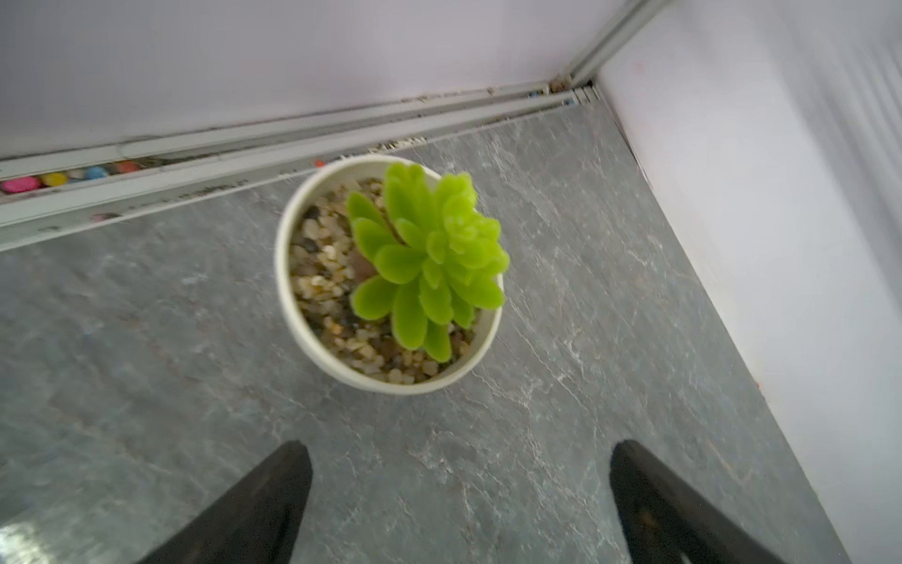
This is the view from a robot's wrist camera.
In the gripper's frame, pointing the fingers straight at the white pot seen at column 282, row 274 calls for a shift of 55 millimeters to the left and 44 millimeters up.
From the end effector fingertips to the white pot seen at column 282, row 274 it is 75 millimeters.
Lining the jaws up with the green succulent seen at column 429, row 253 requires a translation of 8 millimeters to the left and 50 millimeters up.
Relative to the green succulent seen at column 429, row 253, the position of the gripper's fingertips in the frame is lower.
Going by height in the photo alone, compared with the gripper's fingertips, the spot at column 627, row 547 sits lower.
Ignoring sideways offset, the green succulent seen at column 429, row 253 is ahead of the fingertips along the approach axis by 28 millimeters.
